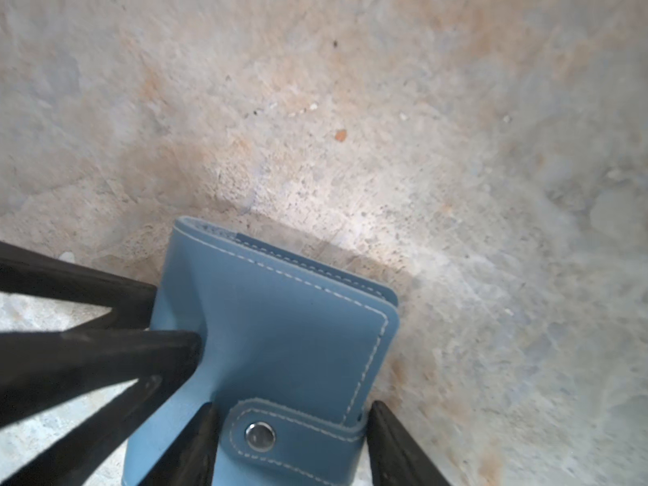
Looking through the camera, the card holder @ (275, 336) is about 8.0 cm away.
Looking through the camera, the metal snap @ (260, 435) is about 8.0 cm away.
For point (20, 281) versus point (115, 67), closer to the camera is point (20, 281).
The camera's distance to point (335, 173) comes out to 9.2 cm.
